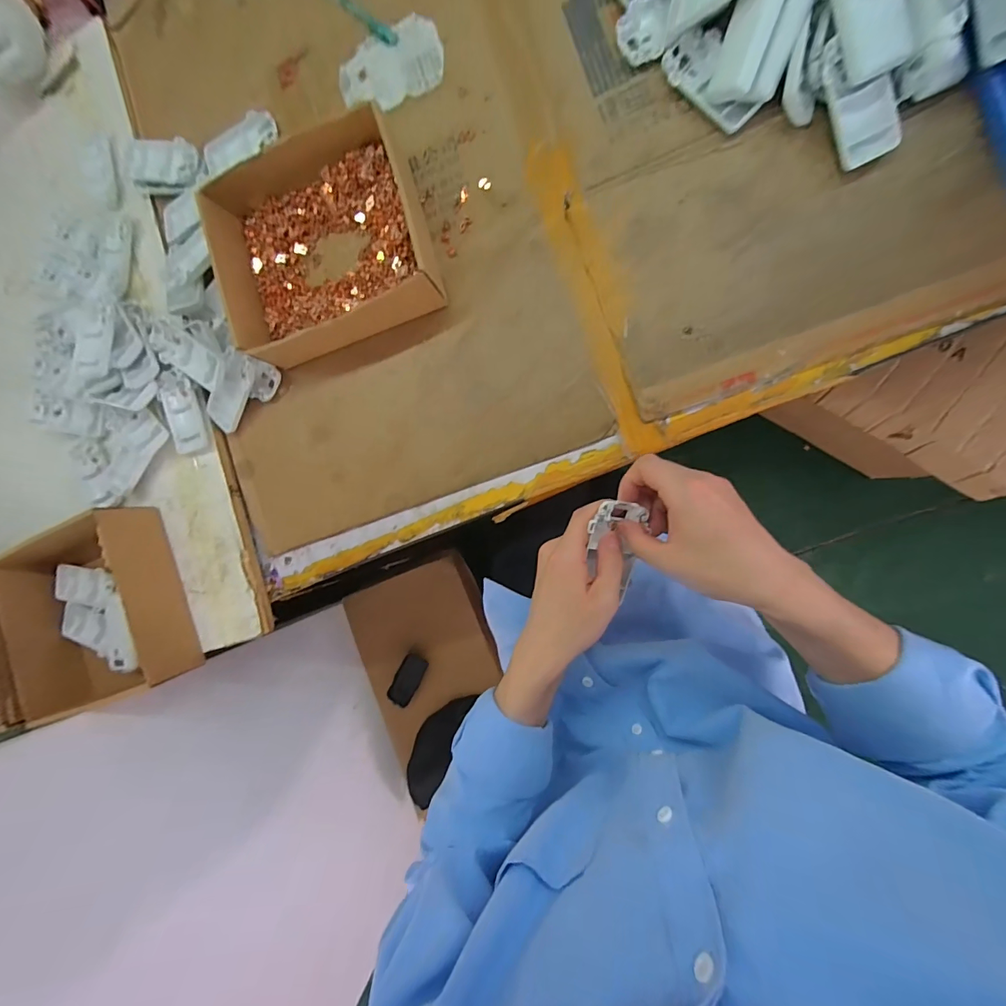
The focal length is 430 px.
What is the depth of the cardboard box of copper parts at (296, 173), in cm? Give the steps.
Edges: (217, 281), (419, 201)
True size ≈ 22.4 cm
Size in pixels = √((419 - 217)² + (281 - 201)²) = 217 px
Depth = focal length × true size / size in pixels = 430 × 22.4 / 217 = 44.4 cm
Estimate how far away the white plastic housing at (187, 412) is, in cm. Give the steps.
Edges: (169, 369), (198, 454)
True size ≈ 10.7 cm
Size in pixels = √((198 - 169)² + (454 - 369)²) = 90 px
Depth = focal length × true size / size in pixels = 430 × 10.7 / 90 = 51.1 cm
